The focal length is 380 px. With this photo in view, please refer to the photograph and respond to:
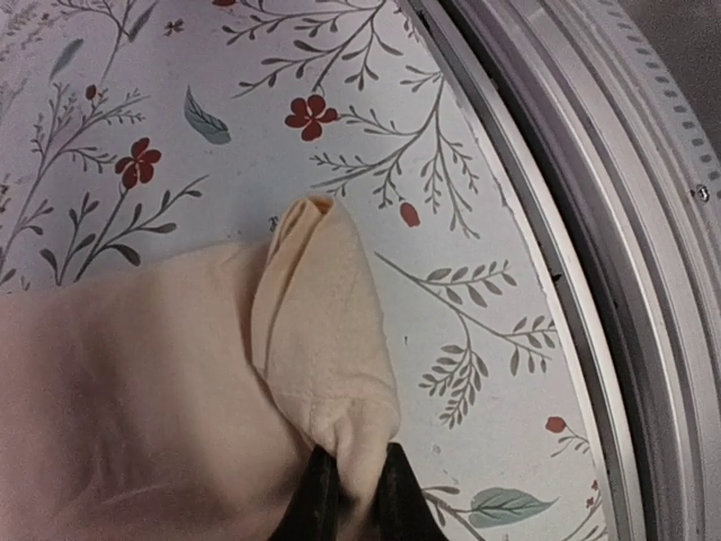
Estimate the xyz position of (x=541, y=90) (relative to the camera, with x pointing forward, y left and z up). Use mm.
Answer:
(147, -83, 78)

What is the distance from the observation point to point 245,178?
118mm

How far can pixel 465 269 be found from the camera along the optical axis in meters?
0.120

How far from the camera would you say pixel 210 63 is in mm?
128

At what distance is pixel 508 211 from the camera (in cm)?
12.7

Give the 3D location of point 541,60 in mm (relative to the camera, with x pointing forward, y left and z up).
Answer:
(151, -87, 97)

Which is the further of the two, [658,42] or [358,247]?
[658,42]

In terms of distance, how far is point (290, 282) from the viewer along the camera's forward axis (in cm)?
8.7

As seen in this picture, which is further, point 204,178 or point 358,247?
point 204,178

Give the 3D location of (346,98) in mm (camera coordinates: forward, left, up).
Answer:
(130, 4, 60)

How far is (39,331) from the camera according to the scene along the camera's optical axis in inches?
3.59

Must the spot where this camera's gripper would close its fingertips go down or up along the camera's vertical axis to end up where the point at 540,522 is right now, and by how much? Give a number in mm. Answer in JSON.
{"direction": "down", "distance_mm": 37}

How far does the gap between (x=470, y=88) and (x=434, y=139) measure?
0.180 ft

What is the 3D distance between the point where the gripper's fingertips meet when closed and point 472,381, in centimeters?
4.3

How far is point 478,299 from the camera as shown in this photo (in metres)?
0.118

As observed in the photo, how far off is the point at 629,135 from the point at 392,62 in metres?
0.120

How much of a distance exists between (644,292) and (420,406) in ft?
0.348

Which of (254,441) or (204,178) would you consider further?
(204,178)

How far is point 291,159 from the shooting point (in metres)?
0.122

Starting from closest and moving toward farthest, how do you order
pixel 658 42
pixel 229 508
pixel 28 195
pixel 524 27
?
pixel 229 508, pixel 28 195, pixel 524 27, pixel 658 42

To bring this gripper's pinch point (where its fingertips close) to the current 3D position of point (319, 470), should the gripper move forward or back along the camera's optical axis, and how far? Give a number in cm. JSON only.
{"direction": "back", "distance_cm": 1.7}

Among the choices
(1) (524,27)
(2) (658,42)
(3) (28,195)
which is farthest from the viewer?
(2) (658,42)

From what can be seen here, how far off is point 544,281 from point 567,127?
7.3 cm

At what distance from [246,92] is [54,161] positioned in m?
0.080

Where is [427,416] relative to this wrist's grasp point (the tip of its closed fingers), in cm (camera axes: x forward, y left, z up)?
(1.4, -2.1, 0.7)

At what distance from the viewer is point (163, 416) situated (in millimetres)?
89

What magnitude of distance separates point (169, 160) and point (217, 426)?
0.087 meters
